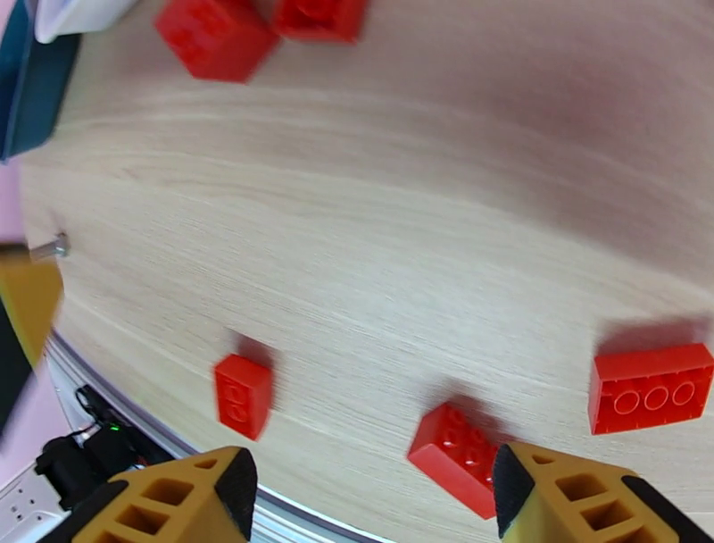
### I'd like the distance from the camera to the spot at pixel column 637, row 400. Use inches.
4.9 in.

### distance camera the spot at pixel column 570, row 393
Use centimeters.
15.7 cm.

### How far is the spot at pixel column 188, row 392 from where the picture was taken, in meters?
0.265 m.

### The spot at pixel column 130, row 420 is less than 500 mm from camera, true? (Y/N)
Y.

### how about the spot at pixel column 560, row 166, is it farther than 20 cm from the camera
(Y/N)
N.

